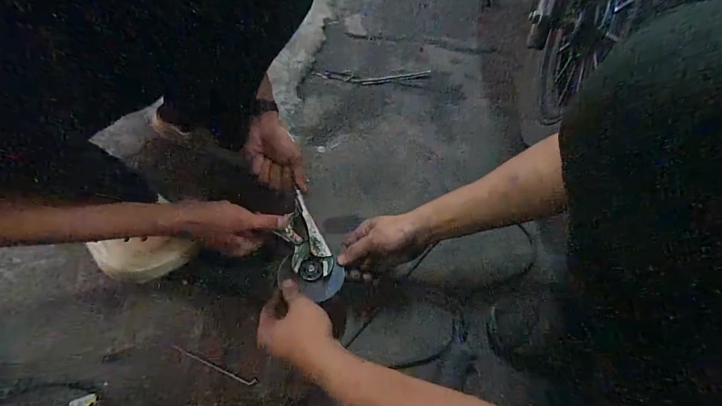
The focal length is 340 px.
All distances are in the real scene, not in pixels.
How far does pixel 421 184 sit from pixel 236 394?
45.0cm

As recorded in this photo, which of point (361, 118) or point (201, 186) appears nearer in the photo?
point (201, 186)

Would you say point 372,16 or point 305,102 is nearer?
point 305,102

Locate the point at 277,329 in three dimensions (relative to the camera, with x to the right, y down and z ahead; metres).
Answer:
(-0.091, 0.137, 0.370)

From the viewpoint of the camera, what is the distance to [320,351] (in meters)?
0.337

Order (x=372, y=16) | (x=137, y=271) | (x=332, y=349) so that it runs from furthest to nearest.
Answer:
(x=372, y=16)
(x=137, y=271)
(x=332, y=349)

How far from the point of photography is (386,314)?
0.504m

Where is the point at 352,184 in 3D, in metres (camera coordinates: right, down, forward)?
(-0.017, -0.037, 0.650)

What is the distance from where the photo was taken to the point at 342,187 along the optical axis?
2.110 feet

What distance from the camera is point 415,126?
2.435ft

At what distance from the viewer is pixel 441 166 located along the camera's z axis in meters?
0.677

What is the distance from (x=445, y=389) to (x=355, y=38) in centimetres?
87.4

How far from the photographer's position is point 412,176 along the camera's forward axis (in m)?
0.662

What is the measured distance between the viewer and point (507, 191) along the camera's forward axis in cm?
42.9

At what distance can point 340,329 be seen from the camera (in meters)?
0.484

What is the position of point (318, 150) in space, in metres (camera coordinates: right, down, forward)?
(-0.086, -0.107, 0.685)

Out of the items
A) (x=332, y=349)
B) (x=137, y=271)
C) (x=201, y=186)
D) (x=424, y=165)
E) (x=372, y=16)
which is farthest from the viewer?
(x=372, y=16)

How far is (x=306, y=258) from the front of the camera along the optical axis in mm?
455

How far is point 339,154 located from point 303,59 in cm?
31.3

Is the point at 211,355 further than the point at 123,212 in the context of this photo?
Yes

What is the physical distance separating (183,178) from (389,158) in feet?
1.236

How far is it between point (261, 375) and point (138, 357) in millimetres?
162

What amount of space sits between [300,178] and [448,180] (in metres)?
0.290
